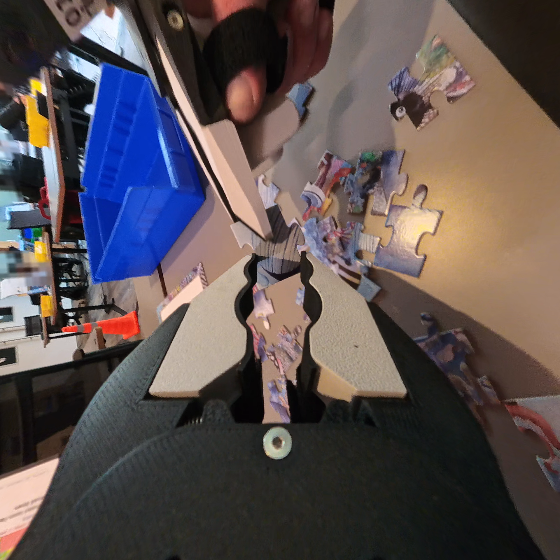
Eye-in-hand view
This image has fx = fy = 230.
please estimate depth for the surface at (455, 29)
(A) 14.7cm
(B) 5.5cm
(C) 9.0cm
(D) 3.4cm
A

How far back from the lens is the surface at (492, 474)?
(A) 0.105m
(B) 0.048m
B

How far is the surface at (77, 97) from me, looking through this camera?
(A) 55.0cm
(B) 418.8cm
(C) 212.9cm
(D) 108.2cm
C

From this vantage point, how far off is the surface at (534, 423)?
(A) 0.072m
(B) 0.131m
B

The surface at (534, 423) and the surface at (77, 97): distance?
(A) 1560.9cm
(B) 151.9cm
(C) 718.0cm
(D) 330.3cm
D

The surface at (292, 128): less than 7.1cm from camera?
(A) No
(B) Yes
A

